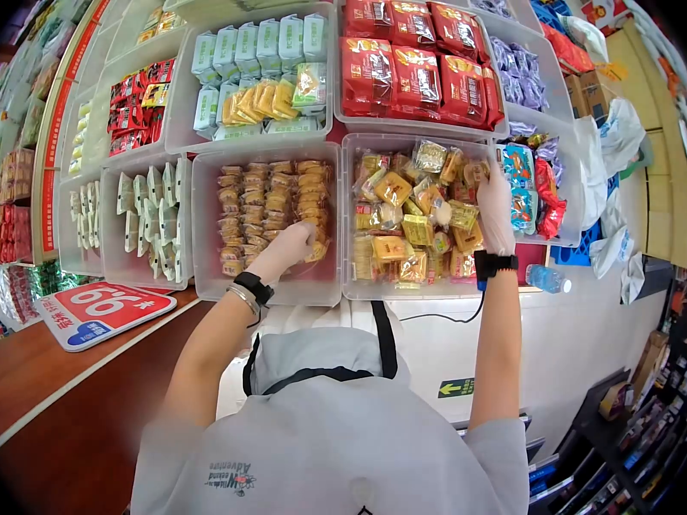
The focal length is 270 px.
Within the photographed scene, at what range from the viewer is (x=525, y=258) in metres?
0.600

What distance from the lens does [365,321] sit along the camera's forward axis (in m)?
0.476

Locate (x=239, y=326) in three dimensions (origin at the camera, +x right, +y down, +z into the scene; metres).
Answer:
(-0.147, 0.098, 0.347)

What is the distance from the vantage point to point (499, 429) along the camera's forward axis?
0.214 metres

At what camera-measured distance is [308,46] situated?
0.361m

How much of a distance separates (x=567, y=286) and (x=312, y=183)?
646 mm

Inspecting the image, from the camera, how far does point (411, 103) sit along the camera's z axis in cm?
33.2

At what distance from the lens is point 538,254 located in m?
0.592

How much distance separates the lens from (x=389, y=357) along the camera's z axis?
15.81 inches

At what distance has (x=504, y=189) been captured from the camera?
367 millimetres

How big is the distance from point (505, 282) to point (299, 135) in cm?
41.4

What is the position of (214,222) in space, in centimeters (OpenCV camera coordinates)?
(-28.5, -7.7, 53.1)

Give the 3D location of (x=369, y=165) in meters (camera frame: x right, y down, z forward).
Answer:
(0.051, -0.176, 0.481)

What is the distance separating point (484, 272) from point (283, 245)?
0.334 m

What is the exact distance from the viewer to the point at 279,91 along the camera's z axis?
1.260ft

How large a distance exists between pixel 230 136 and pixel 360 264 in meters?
0.358

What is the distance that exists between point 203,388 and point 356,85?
43.6 cm

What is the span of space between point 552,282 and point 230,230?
0.792 m
